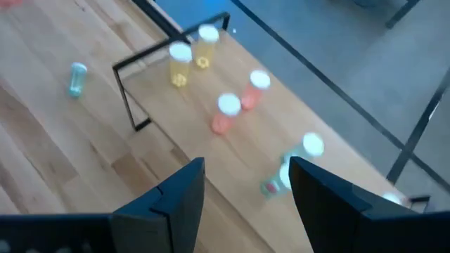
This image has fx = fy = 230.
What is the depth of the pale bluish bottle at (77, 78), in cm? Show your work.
Real size ~ 6.8 cm
Edges: (75, 98), (79, 63)
Apparent size = sqrt((79 - 75)**2 + (98 - 63)**2) = 35 px
Distance = focal length * real size / apparent size = 230 * 6.8 / 35 = 44.7 cm
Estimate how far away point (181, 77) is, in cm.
31.4
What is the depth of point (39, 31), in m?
0.472
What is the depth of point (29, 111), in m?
0.400
